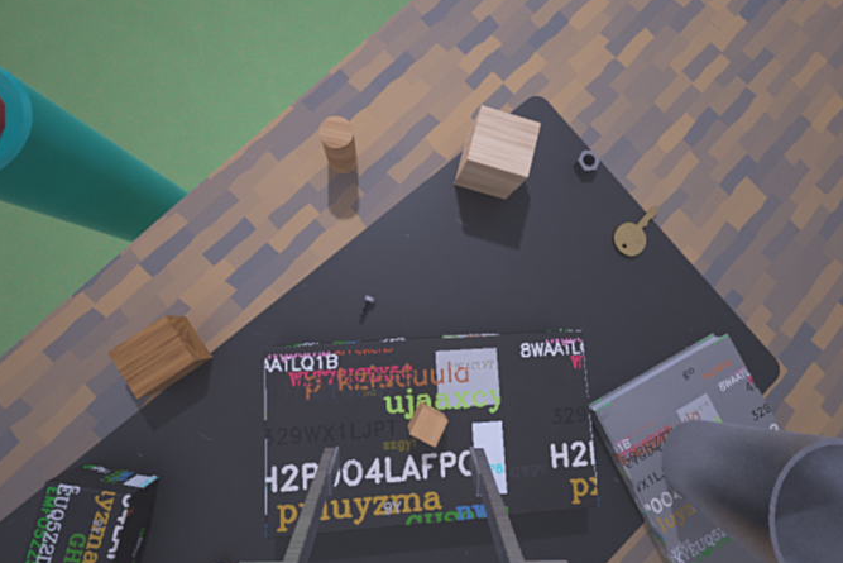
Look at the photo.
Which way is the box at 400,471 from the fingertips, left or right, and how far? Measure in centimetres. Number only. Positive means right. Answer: -0.3
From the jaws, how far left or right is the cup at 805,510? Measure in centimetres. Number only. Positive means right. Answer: 25.0
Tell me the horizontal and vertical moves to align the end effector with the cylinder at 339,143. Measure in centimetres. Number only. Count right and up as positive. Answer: [-4.4, 16.7]
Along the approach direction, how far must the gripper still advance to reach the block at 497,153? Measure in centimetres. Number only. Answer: 9.4
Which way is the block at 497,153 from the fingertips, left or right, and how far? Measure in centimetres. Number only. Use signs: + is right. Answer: 6.4
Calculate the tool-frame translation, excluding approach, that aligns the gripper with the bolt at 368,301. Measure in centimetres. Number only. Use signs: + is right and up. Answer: [-2.7, 5.7]
